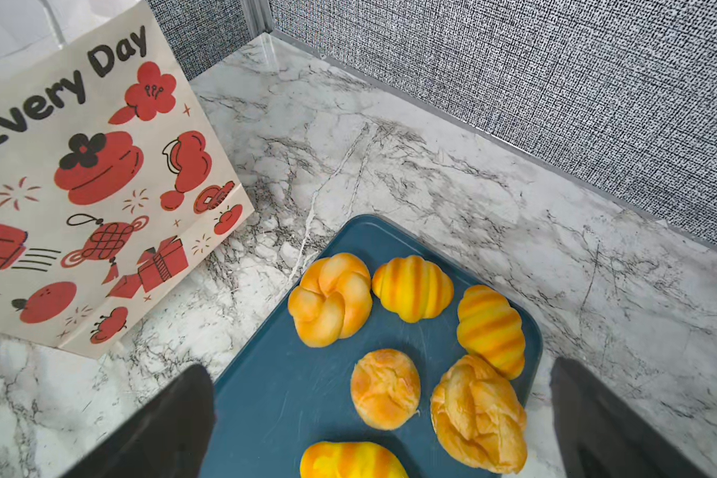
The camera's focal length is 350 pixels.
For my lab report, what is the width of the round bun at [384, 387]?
about 6.7 cm
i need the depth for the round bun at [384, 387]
about 33.1 cm
